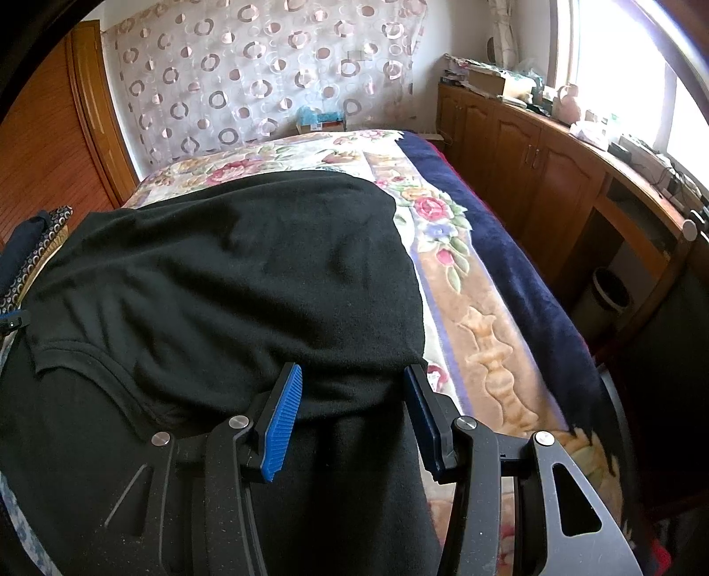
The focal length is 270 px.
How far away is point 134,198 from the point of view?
0.86 meters

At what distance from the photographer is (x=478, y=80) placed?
44.47 inches

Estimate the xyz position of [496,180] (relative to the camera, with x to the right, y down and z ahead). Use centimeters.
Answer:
(82.0, -69.7, 132.7)

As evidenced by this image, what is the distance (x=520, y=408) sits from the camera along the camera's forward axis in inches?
11.87

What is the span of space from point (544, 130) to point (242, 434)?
1431mm

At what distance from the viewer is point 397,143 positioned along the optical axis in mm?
1127

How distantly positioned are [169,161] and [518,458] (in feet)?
8.11

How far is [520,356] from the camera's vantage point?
13.67 inches

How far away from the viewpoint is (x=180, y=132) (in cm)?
149.1

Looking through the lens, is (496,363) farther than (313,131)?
No

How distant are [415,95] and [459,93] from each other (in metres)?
0.42

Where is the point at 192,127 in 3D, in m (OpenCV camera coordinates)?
(-1.193, -1.300, 1.497)

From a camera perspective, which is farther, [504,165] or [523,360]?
[504,165]

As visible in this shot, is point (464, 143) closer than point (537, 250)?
No

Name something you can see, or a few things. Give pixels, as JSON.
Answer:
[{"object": "bin", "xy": [611, 297]}]

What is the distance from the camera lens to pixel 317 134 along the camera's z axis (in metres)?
1.25

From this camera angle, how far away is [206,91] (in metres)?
1.31

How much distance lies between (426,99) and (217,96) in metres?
1.54
